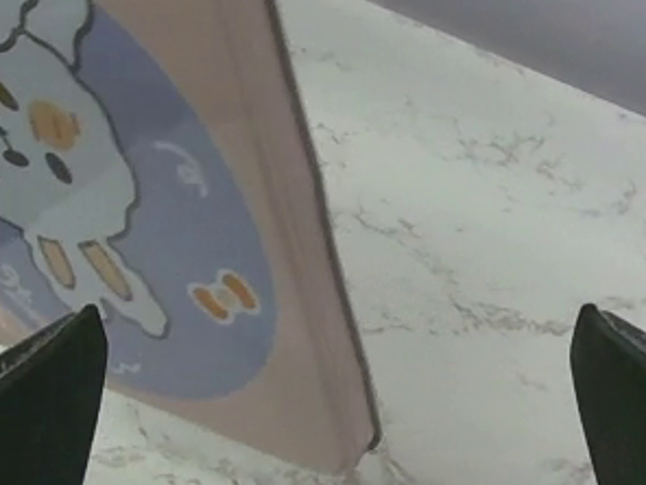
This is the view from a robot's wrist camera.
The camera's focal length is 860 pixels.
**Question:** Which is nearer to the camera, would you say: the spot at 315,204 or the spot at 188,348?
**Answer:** The spot at 315,204.

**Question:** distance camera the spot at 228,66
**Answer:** ~15.6 cm.

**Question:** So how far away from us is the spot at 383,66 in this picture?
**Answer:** ~67.5 cm.

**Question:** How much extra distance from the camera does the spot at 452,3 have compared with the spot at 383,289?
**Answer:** ~22.5 cm.

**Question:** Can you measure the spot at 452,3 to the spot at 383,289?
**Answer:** ~34.4 cm.

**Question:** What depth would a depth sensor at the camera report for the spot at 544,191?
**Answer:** ~63.7 cm.

